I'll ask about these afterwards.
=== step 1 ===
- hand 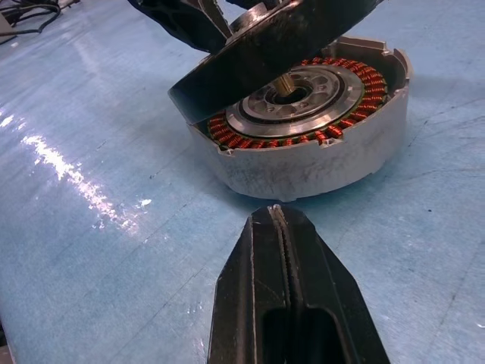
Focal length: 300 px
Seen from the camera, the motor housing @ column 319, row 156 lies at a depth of 10.8 cm.
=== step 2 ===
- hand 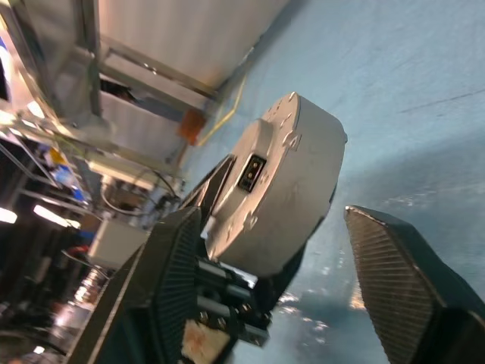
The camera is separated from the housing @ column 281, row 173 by 9.3 cm.
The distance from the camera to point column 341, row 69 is 32.3 cm.
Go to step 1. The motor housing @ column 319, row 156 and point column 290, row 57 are 3.6 cm apart.
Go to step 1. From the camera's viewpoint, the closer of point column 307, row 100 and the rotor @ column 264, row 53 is the rotor @ column 264, row 53.
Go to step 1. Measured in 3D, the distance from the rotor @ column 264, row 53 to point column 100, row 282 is 11.7 cm.
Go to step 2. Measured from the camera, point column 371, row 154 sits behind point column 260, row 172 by 11.6 cm.
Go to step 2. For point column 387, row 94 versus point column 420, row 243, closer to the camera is point column 420, row 243.
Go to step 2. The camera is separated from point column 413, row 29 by 23.6 cm.
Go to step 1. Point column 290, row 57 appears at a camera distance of 9.8 cm.
